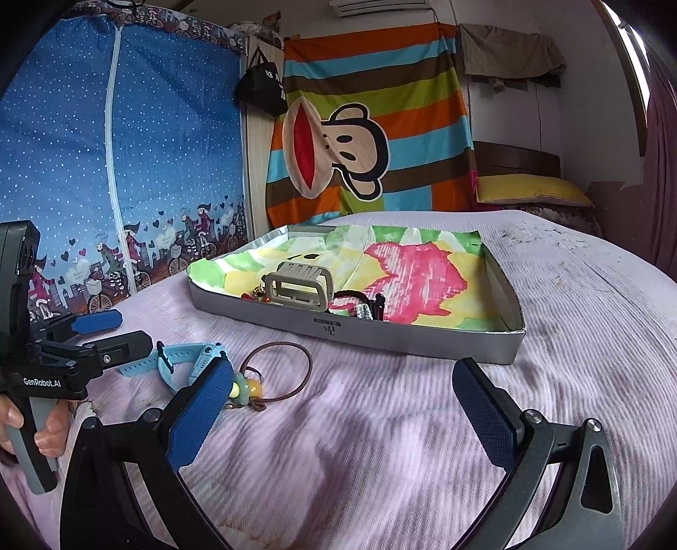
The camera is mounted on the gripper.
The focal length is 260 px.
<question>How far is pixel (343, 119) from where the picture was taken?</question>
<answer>142.1 cm.</answer>
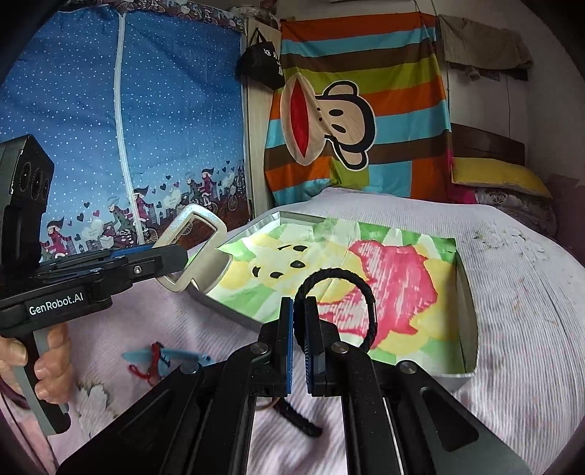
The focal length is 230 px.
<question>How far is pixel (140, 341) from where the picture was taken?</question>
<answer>19.5 cm.</answer>
